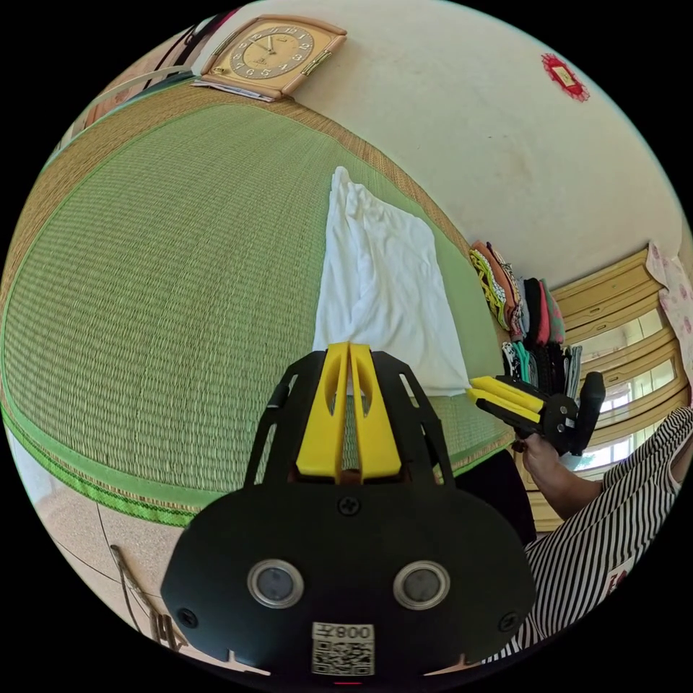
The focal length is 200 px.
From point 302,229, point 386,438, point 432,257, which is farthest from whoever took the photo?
point 432,257

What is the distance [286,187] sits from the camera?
0.242m

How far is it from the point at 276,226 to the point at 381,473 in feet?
0.885

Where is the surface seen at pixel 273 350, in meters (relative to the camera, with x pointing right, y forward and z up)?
(-0.067, 0.173, 0.003)

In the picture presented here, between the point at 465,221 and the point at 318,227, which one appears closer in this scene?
the point at 318,227

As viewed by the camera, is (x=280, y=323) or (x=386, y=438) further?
(x=280, y=323)

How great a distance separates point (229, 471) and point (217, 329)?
113 mm

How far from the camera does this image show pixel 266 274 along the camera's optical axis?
189 millimetres

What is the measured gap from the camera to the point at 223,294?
0.159 metres

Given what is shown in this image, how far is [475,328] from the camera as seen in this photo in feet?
1.760

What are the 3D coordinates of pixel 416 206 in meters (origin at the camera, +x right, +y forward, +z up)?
(0.221, 0.548, 0.485)

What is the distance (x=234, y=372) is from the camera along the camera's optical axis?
14.8 cm

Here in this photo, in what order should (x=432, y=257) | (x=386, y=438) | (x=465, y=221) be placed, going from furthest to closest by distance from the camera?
1. (x=465, y=221)
2. (x=432, y=257)
3. (x=386, y=438)

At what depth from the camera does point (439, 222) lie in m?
0.690

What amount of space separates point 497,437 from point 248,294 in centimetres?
65.6

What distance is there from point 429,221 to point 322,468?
76.0 centimetres

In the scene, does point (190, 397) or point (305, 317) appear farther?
point (305, 317)

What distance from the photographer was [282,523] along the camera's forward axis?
4.1cm

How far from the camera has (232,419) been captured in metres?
0.136

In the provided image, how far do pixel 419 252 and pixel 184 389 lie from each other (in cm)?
48.3

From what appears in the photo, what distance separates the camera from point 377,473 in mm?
60

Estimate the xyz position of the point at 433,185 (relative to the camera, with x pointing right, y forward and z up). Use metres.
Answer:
(0.381, 0.684, 0.762)

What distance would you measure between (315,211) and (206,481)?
0.349 m
